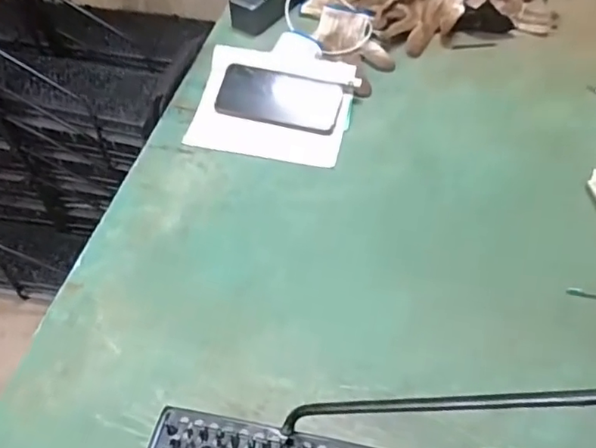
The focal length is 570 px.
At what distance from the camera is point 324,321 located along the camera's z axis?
23.10 inches

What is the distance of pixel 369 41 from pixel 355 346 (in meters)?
0.502

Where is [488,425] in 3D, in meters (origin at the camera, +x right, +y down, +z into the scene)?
(0.163, 0.173, 0.486)

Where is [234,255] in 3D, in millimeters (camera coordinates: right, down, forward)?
(-70, 34, 618)

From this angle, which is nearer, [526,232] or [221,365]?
[221,365]

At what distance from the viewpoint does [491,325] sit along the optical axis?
0.578m

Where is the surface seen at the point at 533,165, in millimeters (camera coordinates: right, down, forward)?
(292, -73, 704)

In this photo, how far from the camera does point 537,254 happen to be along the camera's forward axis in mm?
631

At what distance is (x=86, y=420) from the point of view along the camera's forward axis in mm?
504

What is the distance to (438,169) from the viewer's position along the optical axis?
694 mm

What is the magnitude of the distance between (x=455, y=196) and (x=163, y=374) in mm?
386

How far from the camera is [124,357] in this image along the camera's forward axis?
52.5 centimetres

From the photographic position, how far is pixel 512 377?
1.747ft

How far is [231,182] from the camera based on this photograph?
697 millimetres

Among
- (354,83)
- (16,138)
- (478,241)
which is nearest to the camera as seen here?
(478,241)

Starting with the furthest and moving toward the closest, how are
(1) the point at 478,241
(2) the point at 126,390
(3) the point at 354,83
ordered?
(3) the point at 354,83, (1) the point at 478,241, (2) the point at 126,390

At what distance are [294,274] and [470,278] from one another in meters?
0.191

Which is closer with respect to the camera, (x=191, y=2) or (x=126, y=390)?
(x=126, y=390)

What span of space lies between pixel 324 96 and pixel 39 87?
63.6 cm

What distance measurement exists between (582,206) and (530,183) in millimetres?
63

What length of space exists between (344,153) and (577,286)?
0.308 m

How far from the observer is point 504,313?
587 millimetres

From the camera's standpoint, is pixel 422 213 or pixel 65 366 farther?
pixel 422 213
